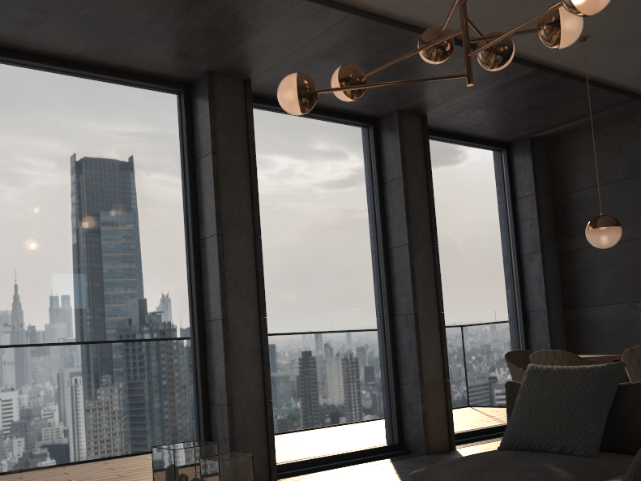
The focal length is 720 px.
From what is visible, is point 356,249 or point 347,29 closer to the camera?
point 347,29

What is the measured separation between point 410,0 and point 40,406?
11.3 feet

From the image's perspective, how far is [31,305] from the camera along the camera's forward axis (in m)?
4.47

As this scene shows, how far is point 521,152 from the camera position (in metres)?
7.71

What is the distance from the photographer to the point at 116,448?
183 inches

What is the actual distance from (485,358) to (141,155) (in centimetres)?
394

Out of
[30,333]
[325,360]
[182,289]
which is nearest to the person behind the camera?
[30,333]

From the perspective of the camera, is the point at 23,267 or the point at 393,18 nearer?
the point at 23,267

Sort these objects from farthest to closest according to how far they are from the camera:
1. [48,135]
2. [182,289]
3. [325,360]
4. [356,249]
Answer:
[356,249] > [325,360] > [182,289] > [48,135]

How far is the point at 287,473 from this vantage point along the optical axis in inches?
209

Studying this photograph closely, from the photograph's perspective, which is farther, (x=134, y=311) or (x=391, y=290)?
(x=391, y=290)

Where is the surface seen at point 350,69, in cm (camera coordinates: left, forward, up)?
(-15, 377, 87)

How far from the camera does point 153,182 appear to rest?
204 inches

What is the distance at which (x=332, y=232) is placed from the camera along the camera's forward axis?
6147 millimetres

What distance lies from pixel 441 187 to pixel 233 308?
288 centimetres

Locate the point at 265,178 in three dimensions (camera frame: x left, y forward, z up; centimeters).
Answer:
(45, 580, 50)

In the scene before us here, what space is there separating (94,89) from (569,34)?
321 centimetres

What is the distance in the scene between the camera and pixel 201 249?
525 cm

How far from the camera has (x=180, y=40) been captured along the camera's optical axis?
4.77m

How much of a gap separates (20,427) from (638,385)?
3.49 metres

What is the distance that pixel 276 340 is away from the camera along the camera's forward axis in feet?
18.4

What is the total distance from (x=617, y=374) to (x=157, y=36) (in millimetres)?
3371

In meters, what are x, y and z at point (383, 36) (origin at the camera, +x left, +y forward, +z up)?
(-0.42, 4.98, 1.37)
